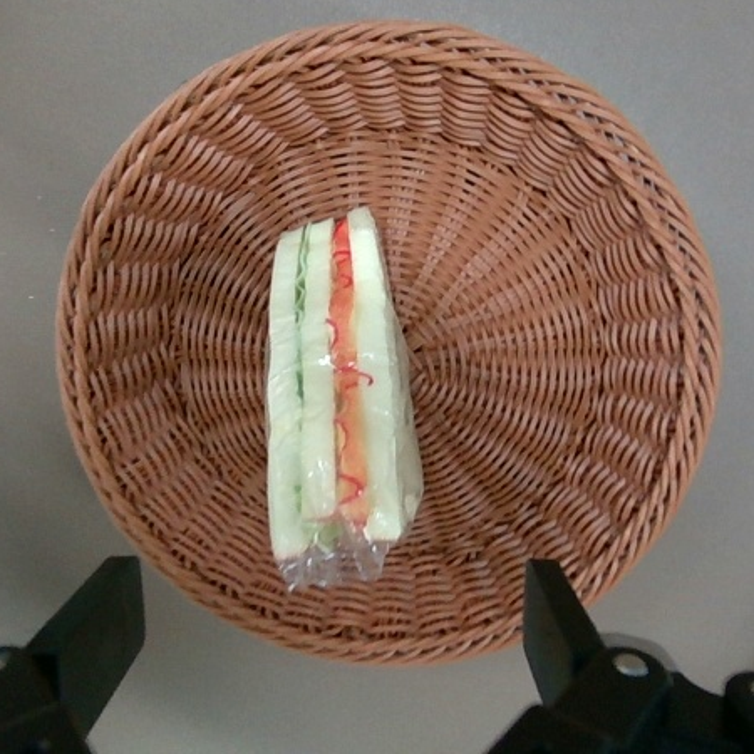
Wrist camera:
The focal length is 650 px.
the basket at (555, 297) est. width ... 29 cm
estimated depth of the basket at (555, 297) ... 31 cm
